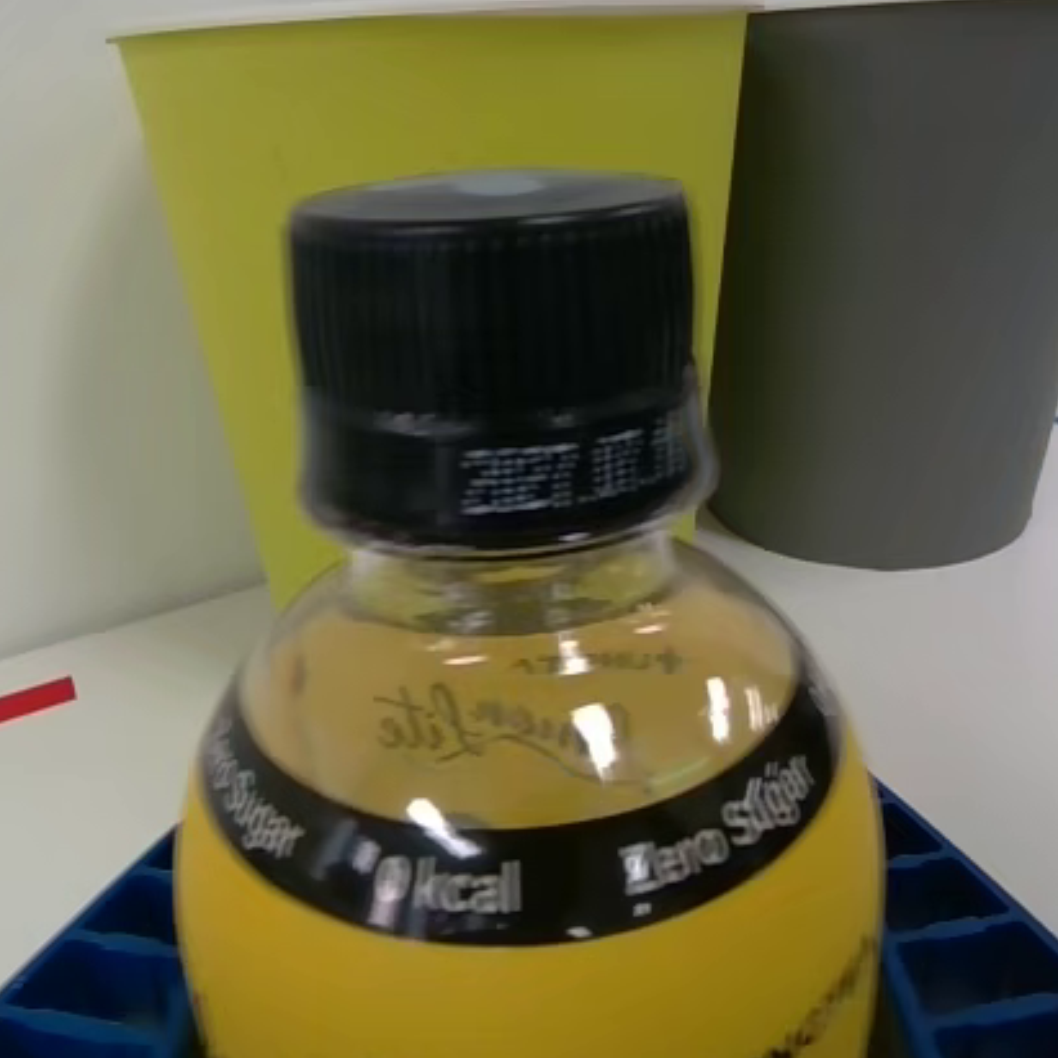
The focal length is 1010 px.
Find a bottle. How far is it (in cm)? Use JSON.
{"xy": [526, 876], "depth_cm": 7.9}
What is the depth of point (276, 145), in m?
0.259
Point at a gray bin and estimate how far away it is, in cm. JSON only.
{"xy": [912, 248], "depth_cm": 38.4}
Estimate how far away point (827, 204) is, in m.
0.385
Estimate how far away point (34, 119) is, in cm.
36.2
